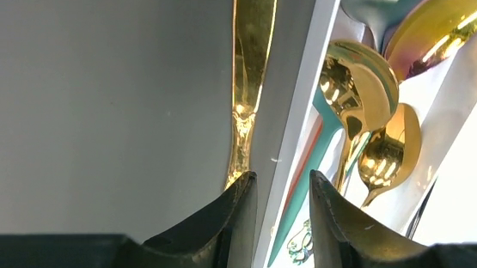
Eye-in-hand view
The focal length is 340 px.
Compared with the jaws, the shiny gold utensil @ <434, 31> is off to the right.
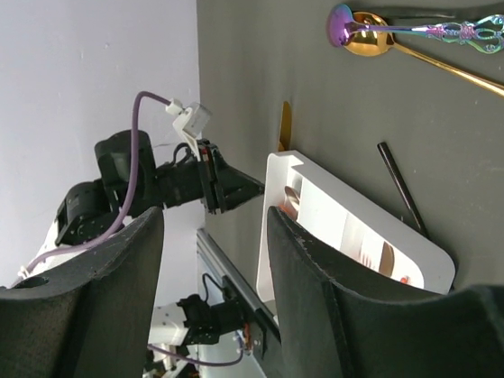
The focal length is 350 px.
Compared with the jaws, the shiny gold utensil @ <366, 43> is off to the right.
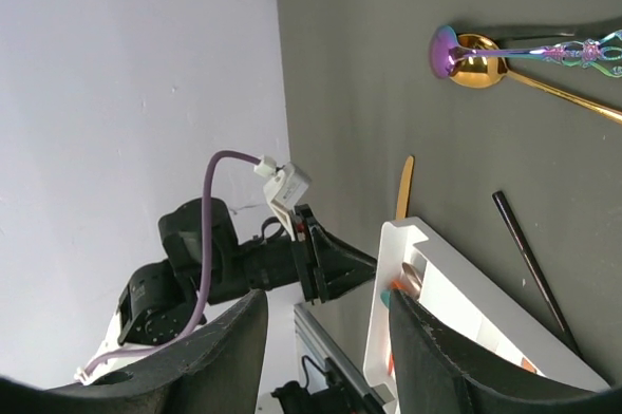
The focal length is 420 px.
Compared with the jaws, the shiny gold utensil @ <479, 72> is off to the right.
